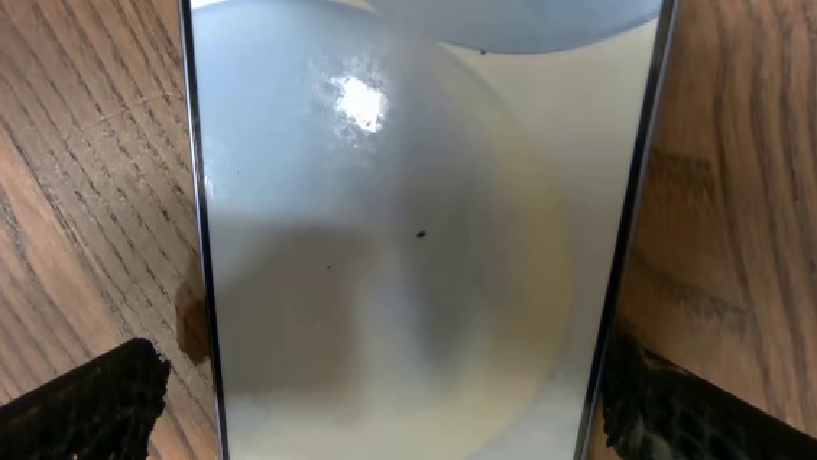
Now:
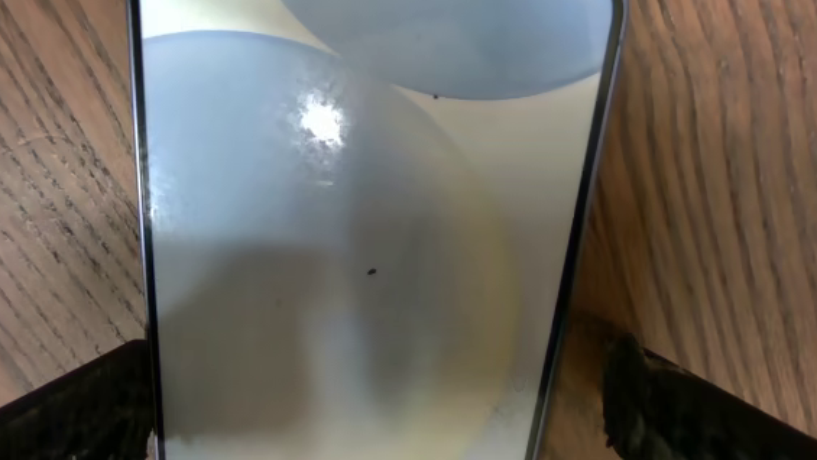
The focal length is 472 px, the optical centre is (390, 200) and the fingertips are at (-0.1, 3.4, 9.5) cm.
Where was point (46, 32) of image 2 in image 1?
out of view
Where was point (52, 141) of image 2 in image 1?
[168, 100]
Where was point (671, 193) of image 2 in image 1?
[801, 164]
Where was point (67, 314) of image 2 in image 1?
[173, 272]
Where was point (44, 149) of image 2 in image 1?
[160, 108]
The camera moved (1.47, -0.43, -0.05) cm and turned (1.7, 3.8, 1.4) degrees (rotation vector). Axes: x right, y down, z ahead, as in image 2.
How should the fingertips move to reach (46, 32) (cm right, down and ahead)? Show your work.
In image 1: out of view, so can't triangulate
Depth by eye ≈ 8.2 cm
Right of the camera = (x − centre x) × depth ÷ focal length = (46 − 390) × 8.2 ÷ 472 = -6.0 cm
Down from the camera = (y − centre y) × depth ÷ focal length = (32 − 200) × 8.2 ÷ 472 = -2.9 cm
From the fingertips = (right, down, depth) − fingertips = (-6.0, -2.9, 8.2) − (-0.1, 3.4, 9.5) = (-5.9, -6.3, -1.3) cm
Is that point where the fingertips would close? no
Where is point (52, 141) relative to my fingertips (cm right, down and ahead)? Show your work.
In image 1: (168, 100)
Lens distortion: small
Without the rotation = (168, 100) rotated by (-1.7, -3.8, -1.4) degrees = (128, 117)
Shift in x = 128 − 52 = 76 px
Pixels from centre = 128 − 390 = -262 px
Depth = (focal length × move right − pixels from centre × move ahead) ÷ shift = (472 × 1.47 − (-262) × (-0.05)) ÷ 76 = (693.84 − 13.1) ÷ 76 = 680.74 ÷ 76 = 9.0 cm
Right of the camera = (x − centre x) × depth ÷ focal length = (52 − 390) × 9.0 ÷ 472 = -6.4 cm
Down from the camera = (y − centre y) × depth ÷ focal length = (141 − 200) × 9.0 ÷ 472 = -1.1 cm
From the fingertips = (right, down, depth) − fingertips = (-6.4, -1.1, 9.0) − (-0.1, 3.4, 9.5) = (-6.3, -4.5, -0.5) cm
Is that point where the fingertips would close? no
